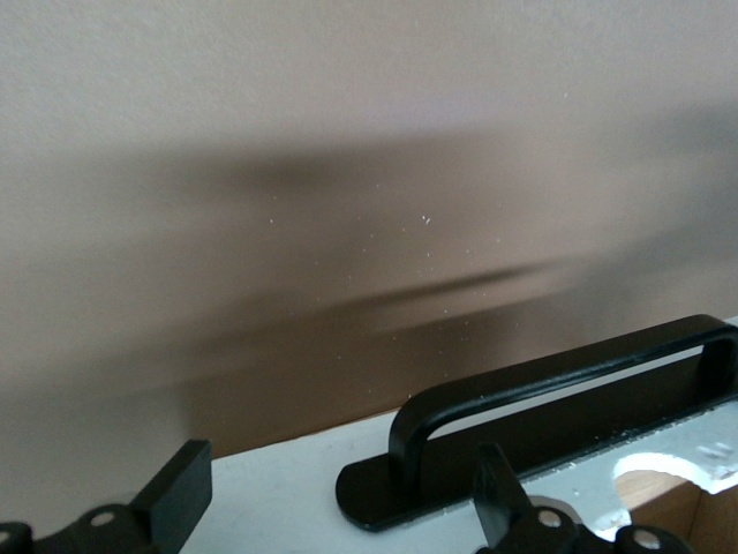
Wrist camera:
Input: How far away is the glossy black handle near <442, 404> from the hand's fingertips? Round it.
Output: That's about 0.04m.
